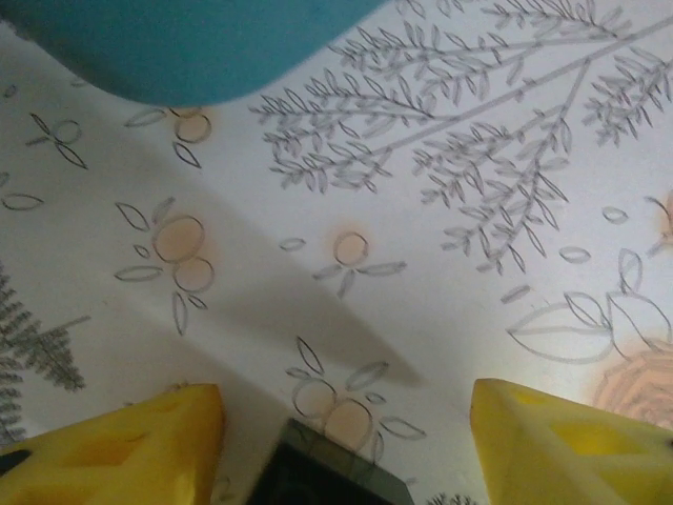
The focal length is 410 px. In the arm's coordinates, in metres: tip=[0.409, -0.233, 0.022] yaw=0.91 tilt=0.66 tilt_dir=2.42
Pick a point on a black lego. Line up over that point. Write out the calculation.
Black lego: pixel (327, 475)
Spot straight below the gripper: (347, 401)
Error right in the picture ≈ -0.004 m
Error up in the picture ≈ -0.011 m
Picture right, in the arm's axes = (cos(yaw), sin(yaw)) = (cos(0.91), sin(0.91)) = (0.614, 0.790)
Picture up, in the arm's axes = (-sin(yaw), cos(yaw)) = (-0.790, 0.614)
Move = error right * picture right + error up * picture up = -0.004 * (0.614, 0.790) + (-0.011) * (-0.790, 0.614) = (0.006, -0.010) m
New position = tip + move = (0.409, -0.233) + (0.006, -0.010) = (0.415, -0.243) m
Distance to move = sqrt(0.006^2 + (-0.010)^2) = 0.012 m
Lined up already (within 0.02 m)? 0.012 < 0.02, so yes
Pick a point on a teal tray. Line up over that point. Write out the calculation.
Teal tray: pixel (189, 43)
Spot straight below the gripper: (347, 401)
Error right in the picture ≈ -0.028 m
Error up in the picture ≈ 0.067 m
Picture right, in the arm's axes = (cos(yaw), sin(yaw)) = (cos(0.91), sin(0.91)) = (0.614, 0.790)
Picture up, in the arm's axes = (-sin(yaw), cos(yaw)) = (-0.790, 0.614)
Move = error right * picture right + error up * picture up = -0.028 * (0.614, 0.790) + 0.067 * (-0.790, 0.614) = (-0.070, 0.019) m
New position = tip + move = (0.409, -0.233) + (-0.070, 0.019) = (0.339, -0.214) m
Distance to move = sqrt((-0.070)^2 + 0.019^2) = 0.073 m
Lined up already (within 0.02 m)? 0.073 >= 0.02, so no
